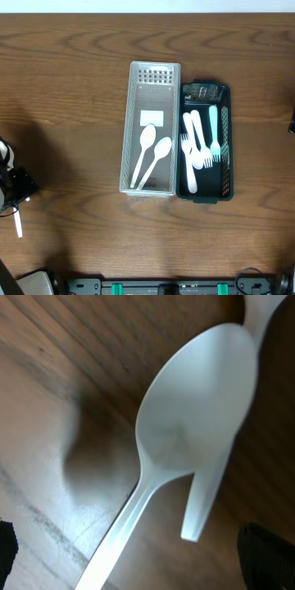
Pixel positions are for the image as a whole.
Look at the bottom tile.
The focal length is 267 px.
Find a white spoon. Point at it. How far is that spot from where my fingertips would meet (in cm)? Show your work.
Where the fingertips would meet: at (120, 537), depth ≈ 9.5 cm
White spoon: at (199, 393), depth ≈ 10.5 cm
Forward = object depth - fingertip depth = 10.5 - 9.5 = 1.0 cm
Right of the fingertips ≈ 3.1 cm
Down from the fingertips ≈ -5.3 cm
Distance = √(forward² + right² + down²) = √(1.0² + 3.1² + (-5.3)²) = 6.2 cm
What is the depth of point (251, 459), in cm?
11.4
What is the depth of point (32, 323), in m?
0.112
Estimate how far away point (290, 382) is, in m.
0.105
